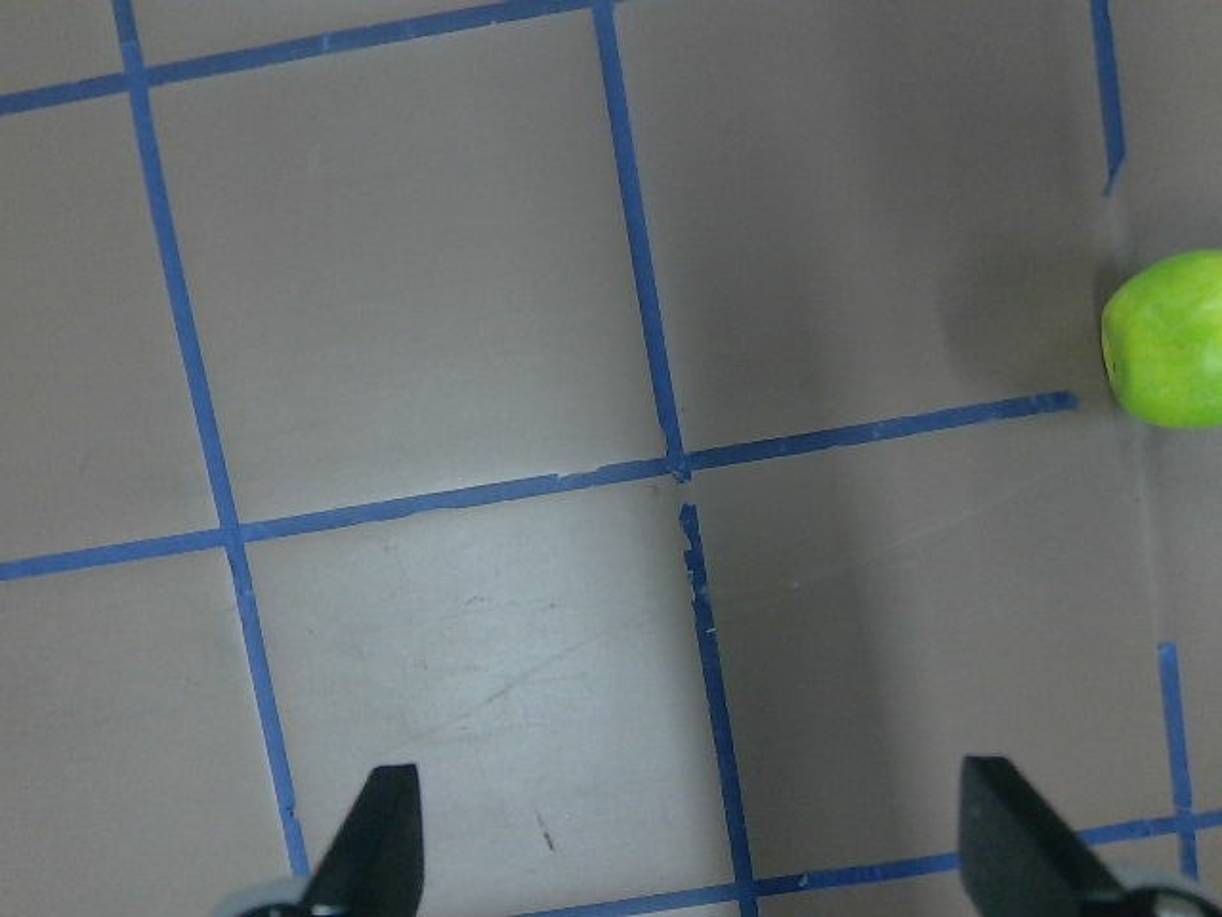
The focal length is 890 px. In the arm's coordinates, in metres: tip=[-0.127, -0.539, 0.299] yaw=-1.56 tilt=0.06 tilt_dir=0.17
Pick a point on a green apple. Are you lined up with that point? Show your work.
Green apple: pixel (1165, 316)
Spot straight below the gripper: (651, 542)
Gap right in the image ≈ 0.234 m
Gap up in the image ≈ 0.106 m
Image right, in the arm's axes = (cos(yaw), sin(yaw)) = (cos(-1.56), sin(-1.56)) = (0.011, -1.000)
Image up, in the arm's axes = (-sin(yaw), cos(yaw)) = (1.000, 0.011)
Move = gap right × image right + gap up × image up = 0.234 × (0.011, -1.000) + 0.106 × (1.000, 0.011) = (0.109, -0.233) m
Goal = tip + move = (-0.127, -0.539) + (0.109, -0.233) = (-0.018, -0.772) m
Distance to move = √(0.109² + (-0.233)²) = 0.257 m
Lined up (within 0.02 m)? 0.257 ≥ 0.02, so no
